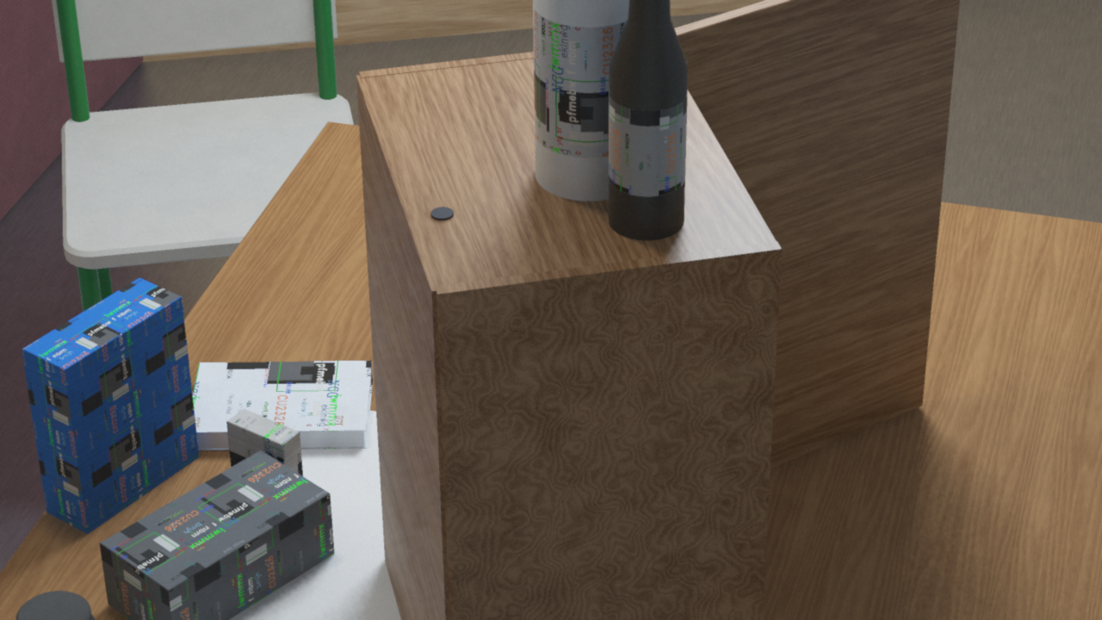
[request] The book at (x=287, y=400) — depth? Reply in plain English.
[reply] The distance from the camera to the book at (x=287, y=400) is 2.63 m.
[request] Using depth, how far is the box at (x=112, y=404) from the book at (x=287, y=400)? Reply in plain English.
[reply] Going straight from the box at (x=112, y=404) to the book at (x=287, y=400) covers 0.24 m.
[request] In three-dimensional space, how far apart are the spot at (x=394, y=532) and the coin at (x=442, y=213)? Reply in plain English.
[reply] The actual distance between the spot at (x=394, y=532) and the coin at (x=442, y=213) is close to 0.48 m.
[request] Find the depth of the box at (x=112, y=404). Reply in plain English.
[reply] From the viewpoint of this photo, the box at (x=112, y=404) is 2.45 m away.
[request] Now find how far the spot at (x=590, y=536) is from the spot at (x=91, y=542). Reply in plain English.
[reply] Measured in 3D, the distance from the spot at (x=91, y=542) to the spot at (x=590, y=536) is 0.68 m.
